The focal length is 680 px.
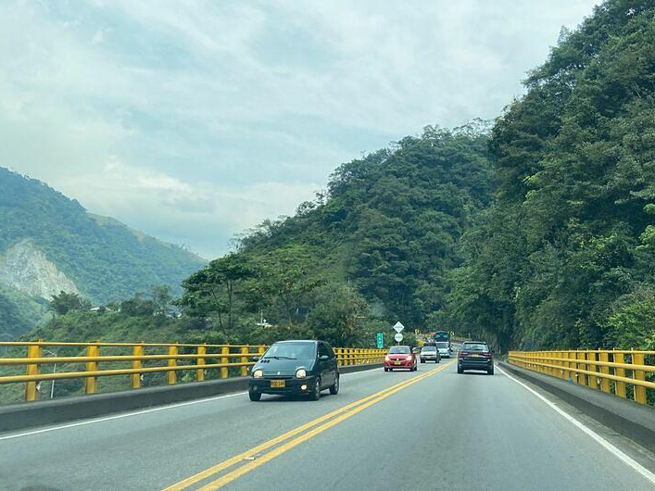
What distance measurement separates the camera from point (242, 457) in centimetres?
817

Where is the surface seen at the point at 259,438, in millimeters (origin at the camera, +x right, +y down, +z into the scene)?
(-972, 2776, 9797)

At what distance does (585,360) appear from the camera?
1914 cm

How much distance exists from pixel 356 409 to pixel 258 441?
5.06 meters

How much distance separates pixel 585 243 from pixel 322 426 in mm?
33210

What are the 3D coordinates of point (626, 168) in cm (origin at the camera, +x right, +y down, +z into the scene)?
(1660, -429, 3753)

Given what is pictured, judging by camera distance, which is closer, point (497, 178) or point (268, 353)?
point (268, 353)

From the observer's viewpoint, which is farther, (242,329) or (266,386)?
(242,329)

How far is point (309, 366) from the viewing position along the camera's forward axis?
16.6 meters

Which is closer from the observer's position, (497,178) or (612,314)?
(612,314)

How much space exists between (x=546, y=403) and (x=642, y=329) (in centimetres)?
1303

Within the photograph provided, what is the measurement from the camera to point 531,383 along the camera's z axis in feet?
88.6

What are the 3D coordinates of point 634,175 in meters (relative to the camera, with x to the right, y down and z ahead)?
(17.07, -3.89, 37.64)

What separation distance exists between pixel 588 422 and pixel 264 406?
6.81m

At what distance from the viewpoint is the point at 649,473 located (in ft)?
24.5

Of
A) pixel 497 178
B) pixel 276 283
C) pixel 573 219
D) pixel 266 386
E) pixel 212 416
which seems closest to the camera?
pixel 212 416

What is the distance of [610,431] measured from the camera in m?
11.3

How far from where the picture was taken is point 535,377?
90.3 ft

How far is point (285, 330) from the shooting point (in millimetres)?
56060

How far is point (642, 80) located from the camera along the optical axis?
145ft

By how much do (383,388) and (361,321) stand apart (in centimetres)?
4931

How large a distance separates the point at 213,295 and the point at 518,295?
1000 inches

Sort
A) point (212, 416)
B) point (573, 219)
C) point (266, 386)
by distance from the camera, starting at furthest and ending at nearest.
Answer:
1. point (573, 219)
2. point (266, 386)
3. point (212, 416)
